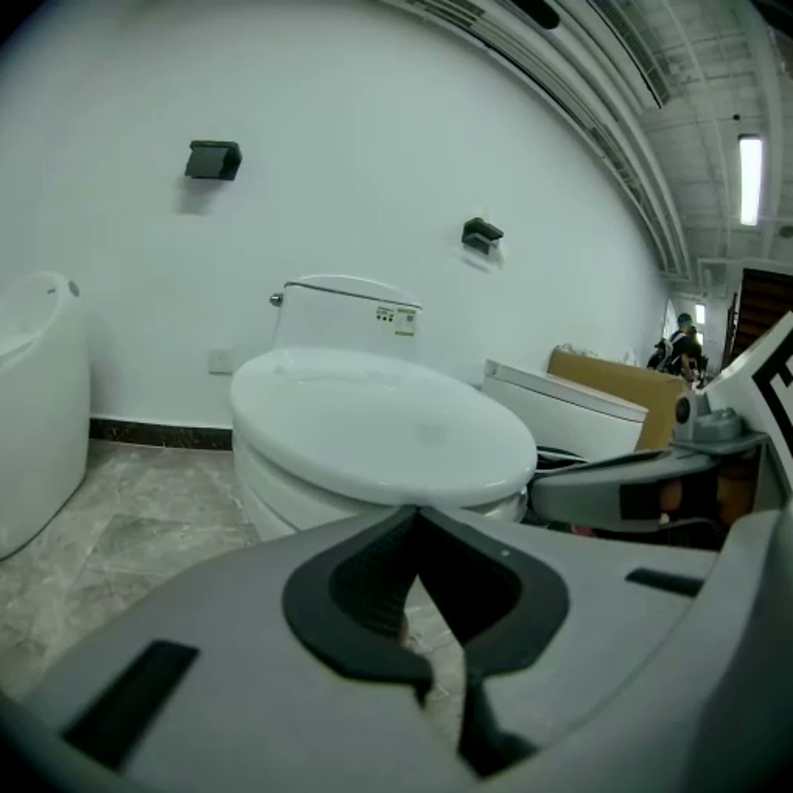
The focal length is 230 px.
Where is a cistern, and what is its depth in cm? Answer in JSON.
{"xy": [349, 303], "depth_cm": 56.2}
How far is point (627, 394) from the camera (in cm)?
100.5
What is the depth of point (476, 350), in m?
1.167
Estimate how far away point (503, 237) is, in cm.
105.8
